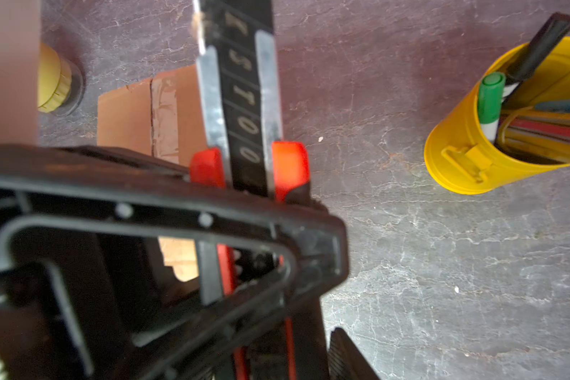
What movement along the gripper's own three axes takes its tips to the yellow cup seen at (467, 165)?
Right 18.1 cm, up 2.1 cm, forward 14.5 cm
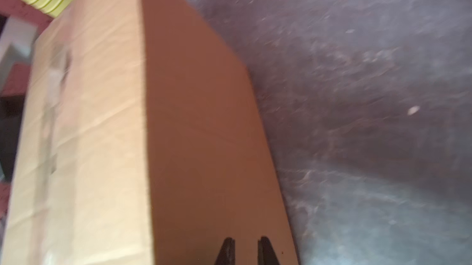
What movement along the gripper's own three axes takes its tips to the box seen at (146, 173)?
Left 3.7 cm, up 3.4 cm, forward 0.8 cm
